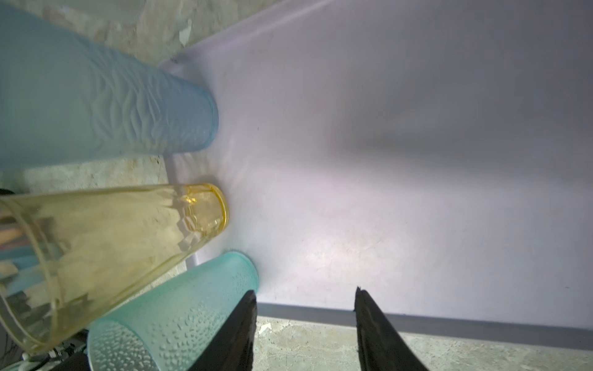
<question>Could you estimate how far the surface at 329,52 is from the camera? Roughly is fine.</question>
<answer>0.17m</answer>
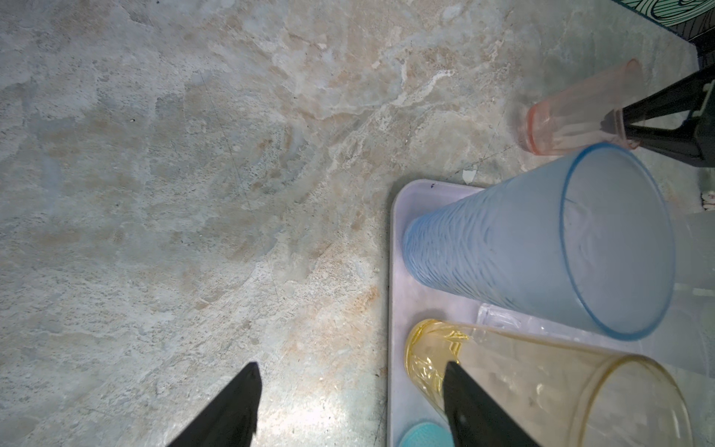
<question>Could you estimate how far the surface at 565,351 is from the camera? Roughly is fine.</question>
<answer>0.12m</answer>
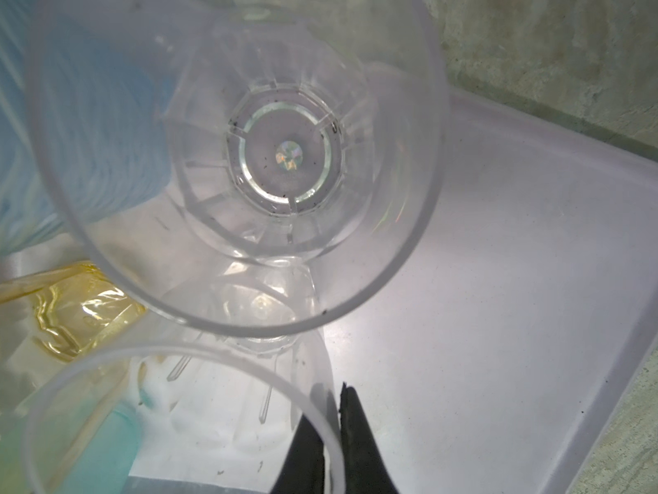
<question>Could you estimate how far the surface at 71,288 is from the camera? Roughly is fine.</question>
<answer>0.15m</answer>
